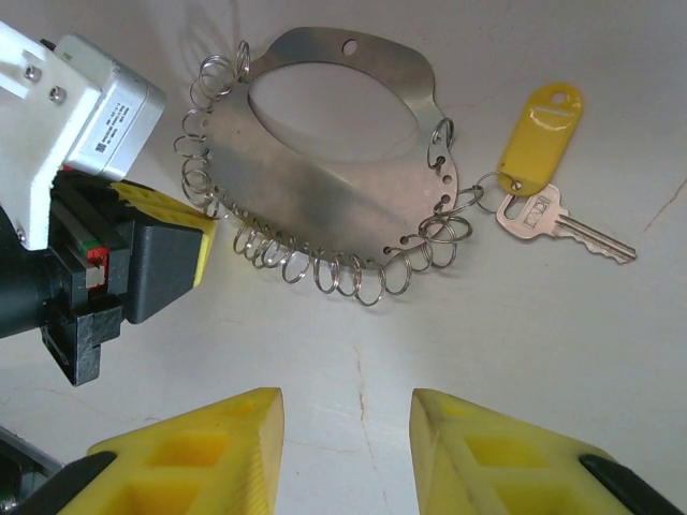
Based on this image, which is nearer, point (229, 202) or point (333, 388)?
point (333, 388)

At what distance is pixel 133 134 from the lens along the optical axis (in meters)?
0.171

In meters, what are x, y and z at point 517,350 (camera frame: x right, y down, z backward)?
(0.075, 0.039, -0.178)

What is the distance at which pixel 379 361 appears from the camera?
0.686 feet

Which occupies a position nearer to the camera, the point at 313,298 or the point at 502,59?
the point at 502,59

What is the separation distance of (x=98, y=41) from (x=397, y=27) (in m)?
0.270

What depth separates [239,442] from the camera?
0.221 ft

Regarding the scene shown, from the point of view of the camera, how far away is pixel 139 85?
16.1 centimetres

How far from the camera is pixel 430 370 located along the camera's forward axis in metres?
0.196

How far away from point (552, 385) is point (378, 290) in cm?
8.6

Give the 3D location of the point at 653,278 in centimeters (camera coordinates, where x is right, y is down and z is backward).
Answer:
(11.7, 0.8, -15.6)

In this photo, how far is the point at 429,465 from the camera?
0.075 m

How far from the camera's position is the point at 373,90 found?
0.711 feet

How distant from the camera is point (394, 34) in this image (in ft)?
0.696

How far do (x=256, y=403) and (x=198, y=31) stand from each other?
0.284 m

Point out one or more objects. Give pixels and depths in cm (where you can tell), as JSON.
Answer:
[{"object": "worktop", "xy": [538, 354], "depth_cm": 17.4}, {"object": "yellow key", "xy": [538, 151], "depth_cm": 17.5}, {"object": "keyring", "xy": [311, 193]}]

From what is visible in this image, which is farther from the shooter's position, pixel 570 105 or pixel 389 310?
pixel 389 310

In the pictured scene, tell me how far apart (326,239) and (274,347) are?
0.069 meters
